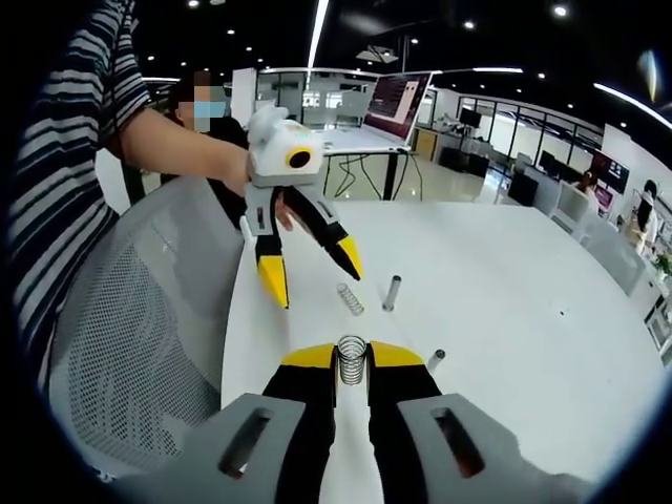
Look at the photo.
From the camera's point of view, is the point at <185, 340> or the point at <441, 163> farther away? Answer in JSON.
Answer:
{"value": "point at <441, 163>"}
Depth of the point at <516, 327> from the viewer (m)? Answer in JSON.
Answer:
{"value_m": 0.27}
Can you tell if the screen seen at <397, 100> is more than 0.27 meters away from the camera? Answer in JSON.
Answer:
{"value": true}
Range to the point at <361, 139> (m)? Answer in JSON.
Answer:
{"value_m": 0.61}
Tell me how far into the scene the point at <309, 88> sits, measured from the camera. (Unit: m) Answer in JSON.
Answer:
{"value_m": 4.08}
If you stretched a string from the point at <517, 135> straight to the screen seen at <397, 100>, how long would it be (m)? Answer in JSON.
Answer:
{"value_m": 5.21}
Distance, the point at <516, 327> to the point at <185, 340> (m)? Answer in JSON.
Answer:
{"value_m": 0.48}
